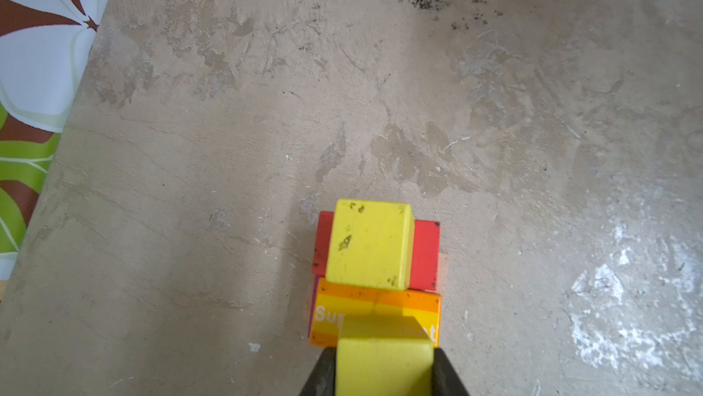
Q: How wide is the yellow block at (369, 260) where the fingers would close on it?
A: 3.0 cm
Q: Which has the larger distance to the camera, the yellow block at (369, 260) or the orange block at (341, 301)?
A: the orange block
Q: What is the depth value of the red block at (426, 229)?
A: 12.7 cm
